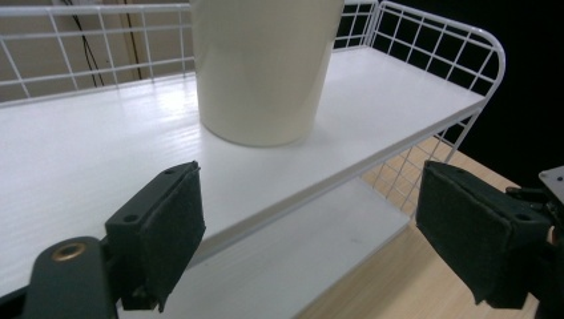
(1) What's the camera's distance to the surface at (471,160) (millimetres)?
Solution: Approximately 565 mm.
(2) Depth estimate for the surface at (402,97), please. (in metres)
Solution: 0.253 m or so.
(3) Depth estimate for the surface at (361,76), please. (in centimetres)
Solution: The surface at (361,76) sits about 27.8 cm away.
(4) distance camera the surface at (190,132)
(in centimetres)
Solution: Roughly 17.6 cm.
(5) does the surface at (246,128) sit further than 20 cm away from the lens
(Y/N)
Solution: N
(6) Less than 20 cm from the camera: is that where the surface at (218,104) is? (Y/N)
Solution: Y
